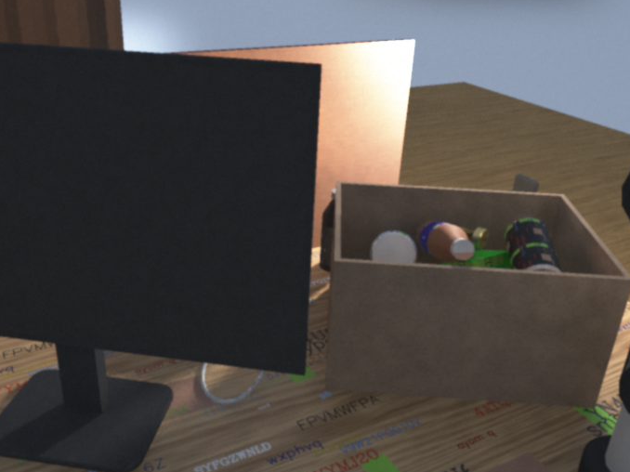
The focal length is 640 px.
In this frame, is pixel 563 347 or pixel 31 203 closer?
pixel 31 203

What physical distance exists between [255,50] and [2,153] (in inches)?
33.02

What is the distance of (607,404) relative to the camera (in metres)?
0.97

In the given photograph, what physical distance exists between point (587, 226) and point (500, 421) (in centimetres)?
33.7

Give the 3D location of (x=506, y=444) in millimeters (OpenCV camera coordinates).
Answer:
(262, 285, 885)

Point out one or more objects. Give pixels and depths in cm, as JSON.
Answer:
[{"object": "can", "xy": [531, 246], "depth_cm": 95.4}, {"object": "jar", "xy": [394, 248], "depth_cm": 105.2}, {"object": "monitor", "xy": [116, 225], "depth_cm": 73.2}, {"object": "bottle", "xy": [443, 242], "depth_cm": 97.4}]

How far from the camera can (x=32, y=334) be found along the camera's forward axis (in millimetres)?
820

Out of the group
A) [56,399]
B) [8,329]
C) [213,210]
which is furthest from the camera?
[56,399]

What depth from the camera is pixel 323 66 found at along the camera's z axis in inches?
61.28

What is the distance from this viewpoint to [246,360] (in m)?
0.79

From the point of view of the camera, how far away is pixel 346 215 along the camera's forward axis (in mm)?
1159

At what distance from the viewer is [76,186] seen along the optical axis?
717 mm

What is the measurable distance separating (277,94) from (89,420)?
0.53m

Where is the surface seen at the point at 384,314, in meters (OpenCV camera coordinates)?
(0.097, 0.111, 0.905)

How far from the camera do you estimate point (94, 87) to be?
66.3cm

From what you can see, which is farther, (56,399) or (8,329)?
(56,399)

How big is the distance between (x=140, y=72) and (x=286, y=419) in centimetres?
51.7

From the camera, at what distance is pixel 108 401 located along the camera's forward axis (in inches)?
35.23
